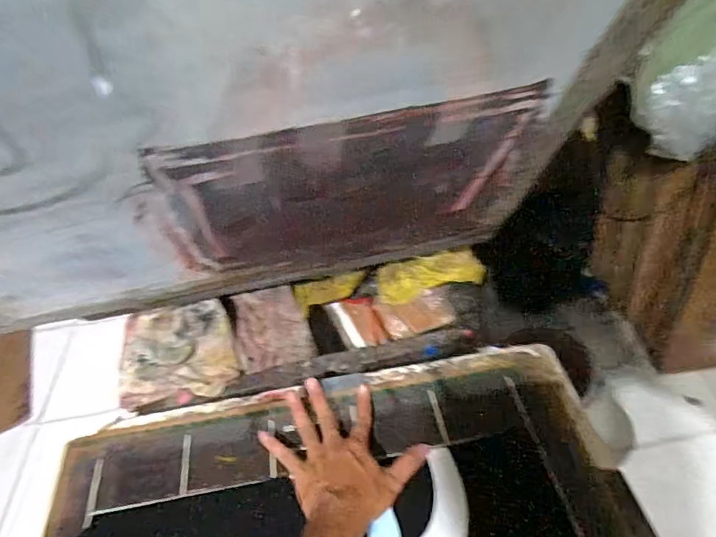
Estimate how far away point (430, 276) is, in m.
0.666
